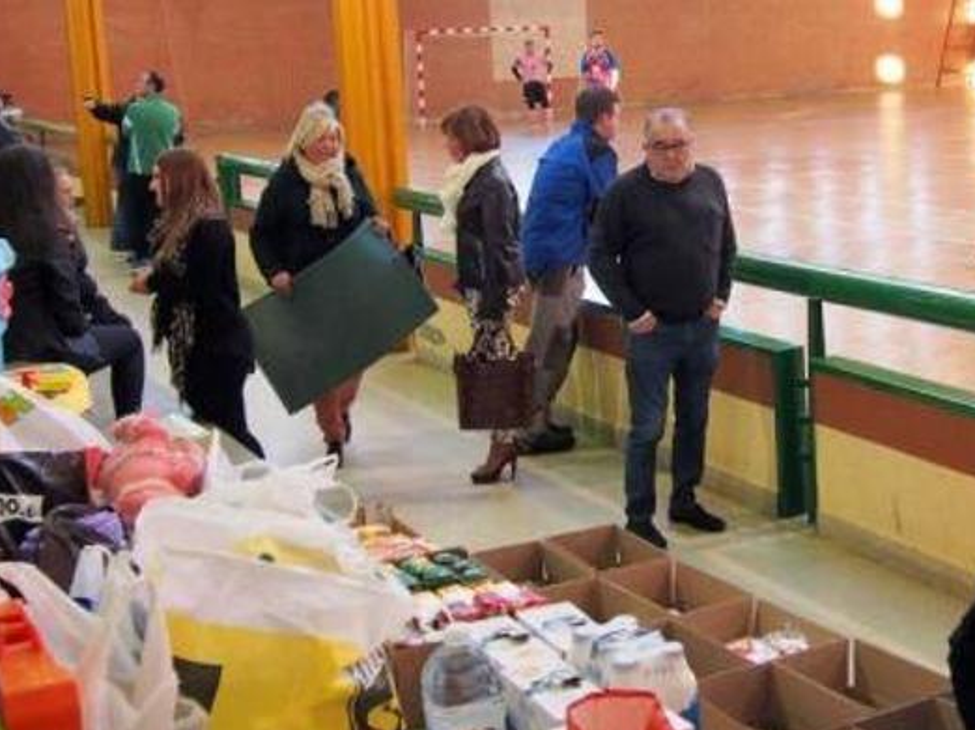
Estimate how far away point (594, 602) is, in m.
4.422
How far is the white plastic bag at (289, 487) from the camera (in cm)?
236.5
